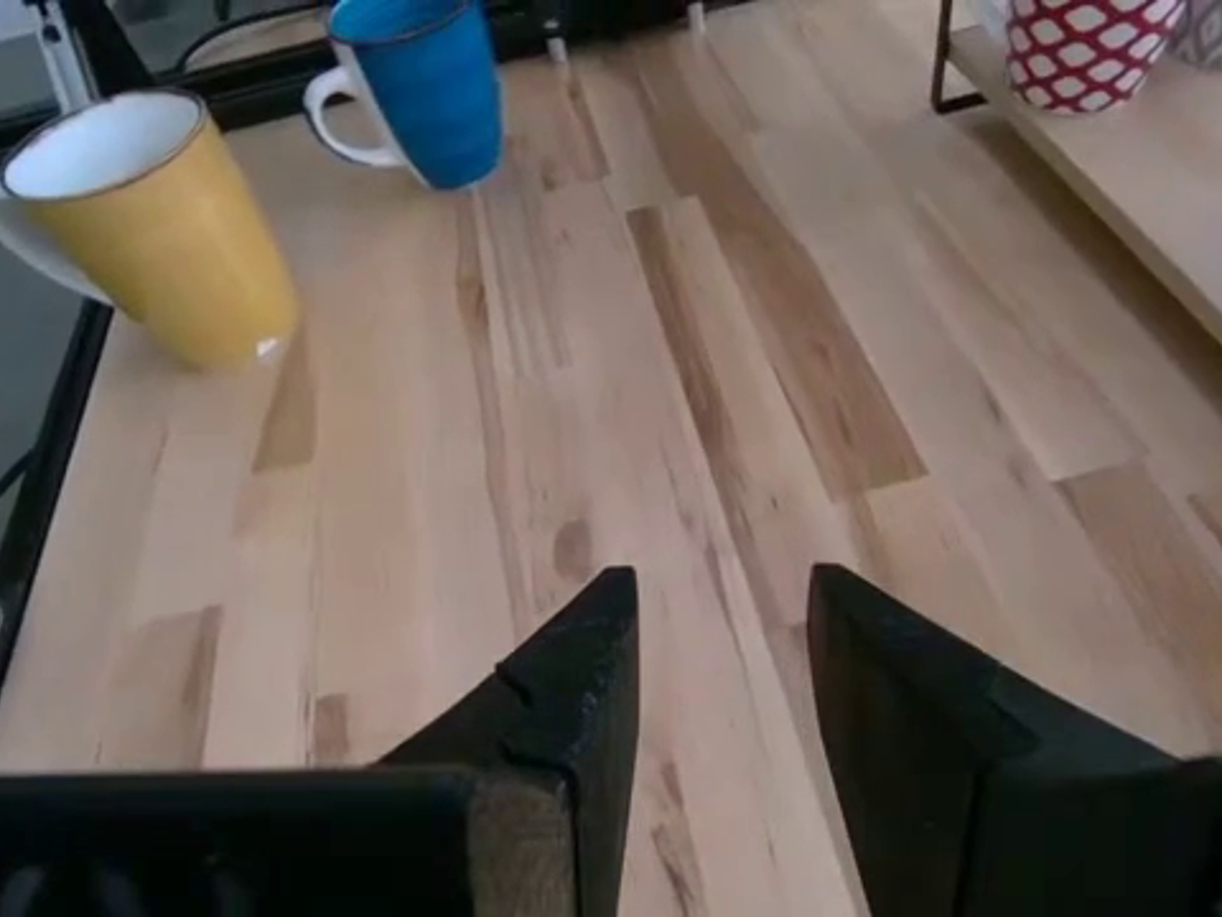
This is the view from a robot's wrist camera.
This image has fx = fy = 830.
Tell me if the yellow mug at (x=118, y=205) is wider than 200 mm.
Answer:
No
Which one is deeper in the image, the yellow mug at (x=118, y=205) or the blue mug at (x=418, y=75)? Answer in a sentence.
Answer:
As for the blue mug at (x=418, y=75) and the yellow mug at (x=118, y=205), the farther away is the blue mug.
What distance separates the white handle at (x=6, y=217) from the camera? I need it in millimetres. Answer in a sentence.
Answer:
From the lens, the white handle at (x=6, y=217) is about 396 mm away.
